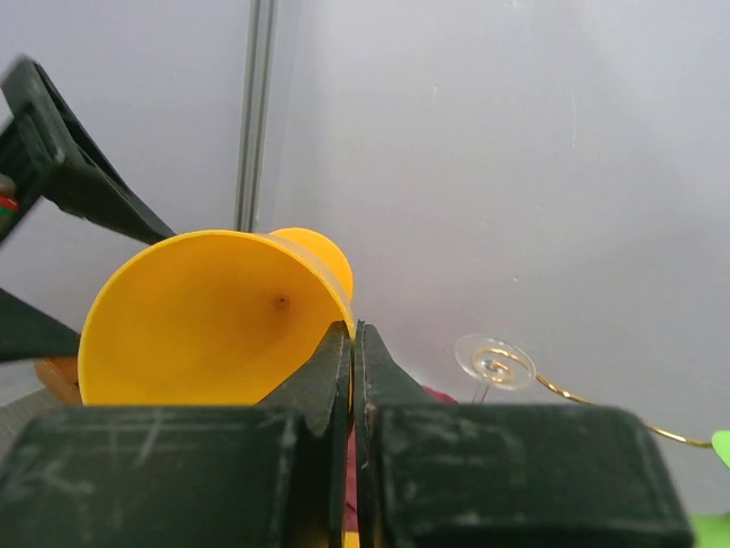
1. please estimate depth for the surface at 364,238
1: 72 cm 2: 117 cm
1
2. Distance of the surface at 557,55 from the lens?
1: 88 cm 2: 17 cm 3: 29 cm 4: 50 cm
4
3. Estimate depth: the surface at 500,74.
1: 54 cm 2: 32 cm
1
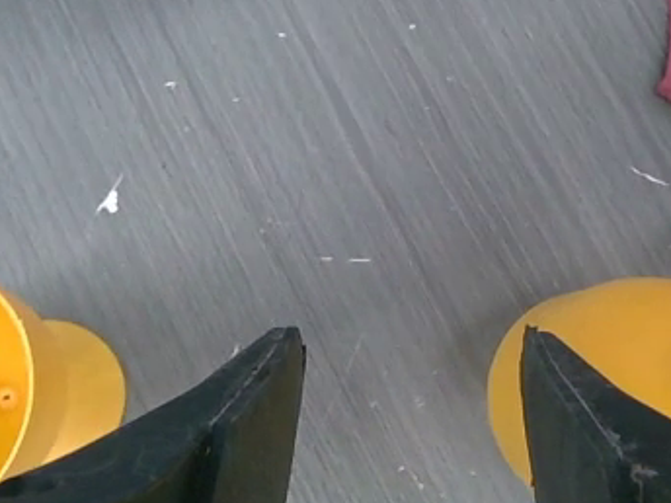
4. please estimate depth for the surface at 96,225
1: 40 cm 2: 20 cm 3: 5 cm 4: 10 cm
1
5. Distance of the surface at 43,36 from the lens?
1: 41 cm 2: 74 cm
1
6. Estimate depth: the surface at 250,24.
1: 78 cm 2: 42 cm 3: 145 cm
2
